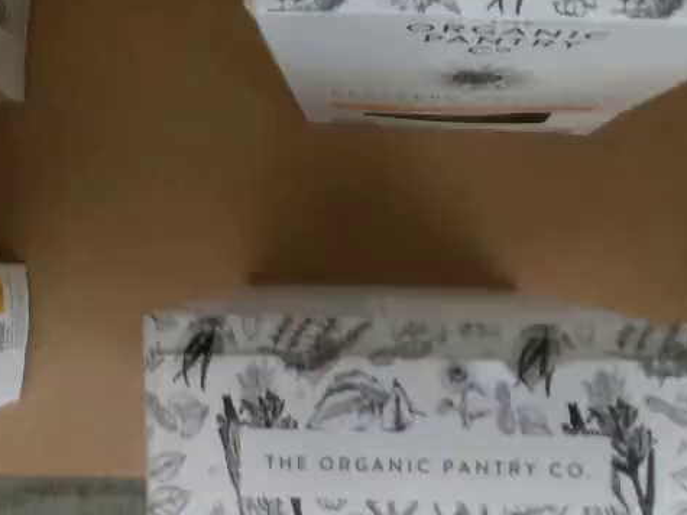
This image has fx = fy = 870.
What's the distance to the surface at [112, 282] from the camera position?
37.2 centimetres.
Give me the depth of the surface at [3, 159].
37.3 centimetres.
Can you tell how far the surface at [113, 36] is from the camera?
37.5 centimetres.
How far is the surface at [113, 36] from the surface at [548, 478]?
27.8 centimetres.
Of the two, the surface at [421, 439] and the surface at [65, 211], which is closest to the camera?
The surface at [421, 439].
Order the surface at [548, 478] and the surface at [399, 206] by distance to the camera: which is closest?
The surface at [548, 478].
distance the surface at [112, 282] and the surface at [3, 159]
7.1 centimetres.
